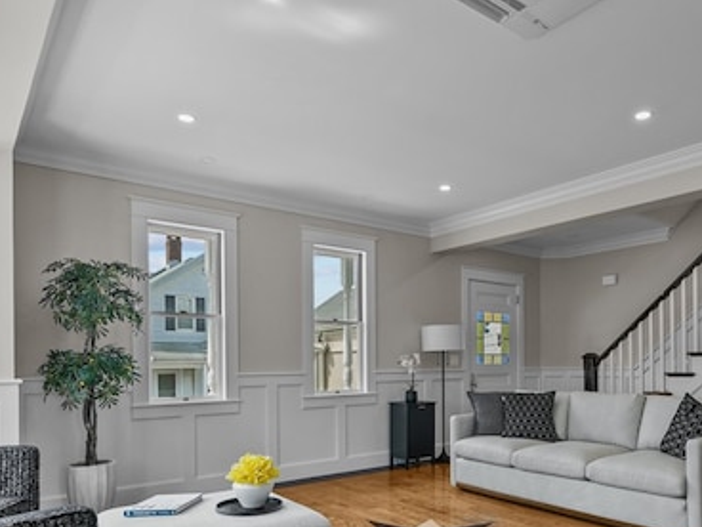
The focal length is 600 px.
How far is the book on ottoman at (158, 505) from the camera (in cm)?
292.0
